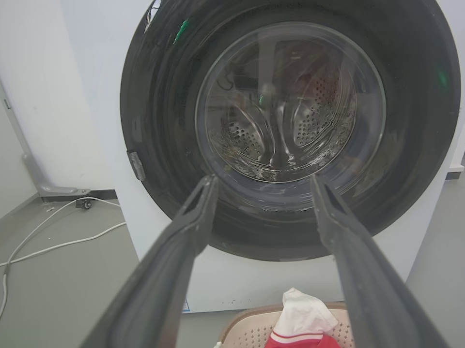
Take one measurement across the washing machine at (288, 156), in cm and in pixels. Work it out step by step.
Real size ≈ 54.8 cm
Opposite edges: (104, 156), (447, 156)
Size in pixels = 447 − 104 = 343 px
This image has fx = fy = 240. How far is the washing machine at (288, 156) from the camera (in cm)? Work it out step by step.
Distance = focal length × real size ÷ size in pixels = 240 × 54.8 ÷ 343 = 38.3 cm
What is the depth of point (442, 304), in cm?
60.8
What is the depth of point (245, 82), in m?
0.381
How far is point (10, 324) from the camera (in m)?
0.574
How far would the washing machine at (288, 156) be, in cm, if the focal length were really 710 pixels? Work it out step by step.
Distance = focal length × real size ÷ size in pixels = 710 × 54.8 ÷ 343 = 113.4 cm
